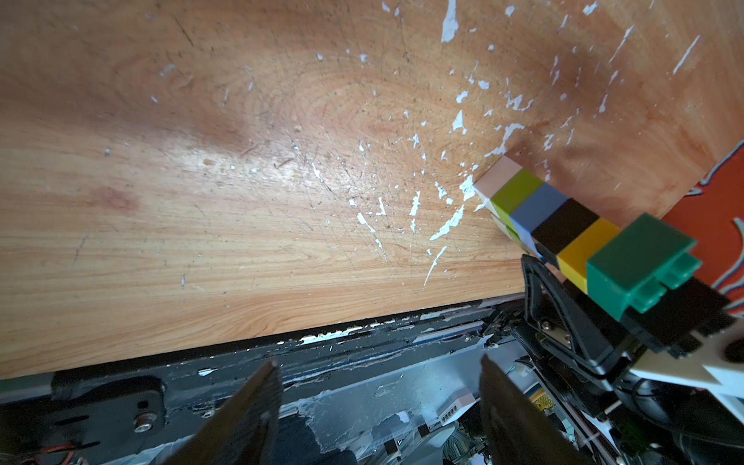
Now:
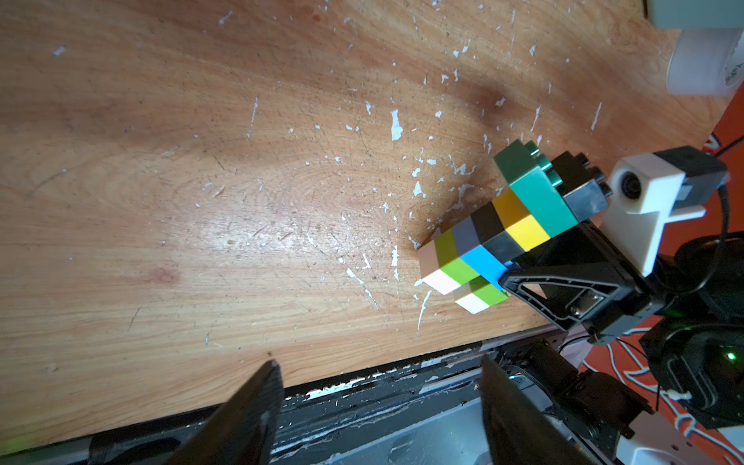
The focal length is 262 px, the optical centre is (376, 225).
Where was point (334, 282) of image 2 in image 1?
[341, 228]
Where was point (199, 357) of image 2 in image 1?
[175, 300]
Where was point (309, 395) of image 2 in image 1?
[303, 341]
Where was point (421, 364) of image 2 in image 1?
[420, 317]
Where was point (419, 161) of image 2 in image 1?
[468, 81]
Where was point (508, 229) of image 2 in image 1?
moved
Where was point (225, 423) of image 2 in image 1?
on the gripper
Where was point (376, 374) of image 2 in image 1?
[373, 324]
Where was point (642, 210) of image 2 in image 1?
moved
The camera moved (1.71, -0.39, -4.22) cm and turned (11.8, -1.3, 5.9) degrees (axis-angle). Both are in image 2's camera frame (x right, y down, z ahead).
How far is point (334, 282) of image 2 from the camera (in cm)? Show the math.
In image 1: (341, 228)
Lens distortion: small
Corrected for the turn = (341, 228) rotated by (-11.8, 1.3, -5.9) degrees = (350, 286)
Shift in x = 350 - 334 = 16 px
Pixels from centre = 350 - 376 = -26 px
Depth = (focal length * move right - pixels from centre * move ahead) / shift = (262 * 1.71 - (-26) * (-4.22)) / 16 = (448.02 - 109.72) / 16 = 338.3 / 16 = 21.1 cm
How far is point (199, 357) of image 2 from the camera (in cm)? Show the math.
In image 1: (175, 300)
Lens distortion: small, but non-square pixels can throw off triangulation
Depth: about 18.9 cm
